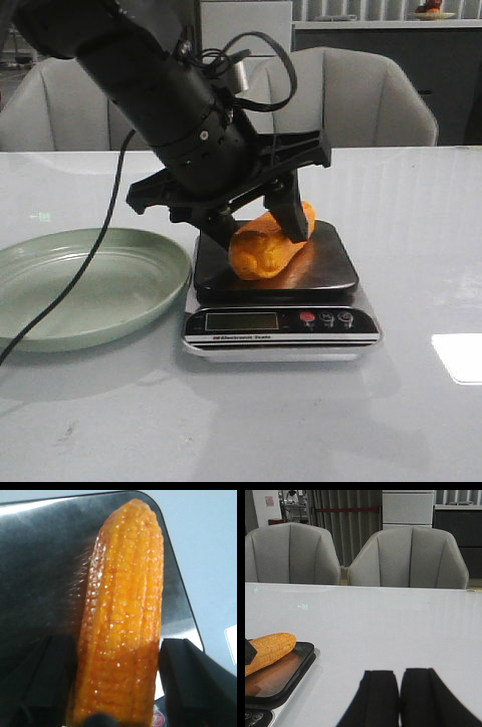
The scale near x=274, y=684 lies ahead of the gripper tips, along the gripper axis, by 0.207 m.
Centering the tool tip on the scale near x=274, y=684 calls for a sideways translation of 0.162 m to the left.
